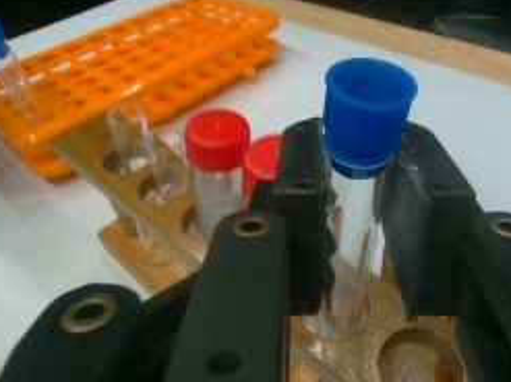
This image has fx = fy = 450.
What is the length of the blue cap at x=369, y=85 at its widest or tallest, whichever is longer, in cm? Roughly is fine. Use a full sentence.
The span of the blue cap at x=369, y=85 along its longest direction is 2 centimeters.
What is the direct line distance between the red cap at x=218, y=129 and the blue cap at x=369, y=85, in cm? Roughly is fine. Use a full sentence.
The red cap at x=218, y=129 and the blue cap at x=369, y=85 are 8 centimeters apart.
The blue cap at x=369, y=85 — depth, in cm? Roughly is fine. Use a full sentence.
Looking through the camera, the blue cap at x=369, y=85 is about 7 centimeters away.
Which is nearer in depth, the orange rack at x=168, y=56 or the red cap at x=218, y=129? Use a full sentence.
Of the orange rack at x=168, y=56 and the red cap at x=218, y=129, the shallower in depth is the red cap.
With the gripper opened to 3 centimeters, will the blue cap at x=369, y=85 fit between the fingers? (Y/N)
Y.
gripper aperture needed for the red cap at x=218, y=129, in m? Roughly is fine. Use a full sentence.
To grasp the red cap at x=218, y=129, the gripper must open about 0.02 meters.
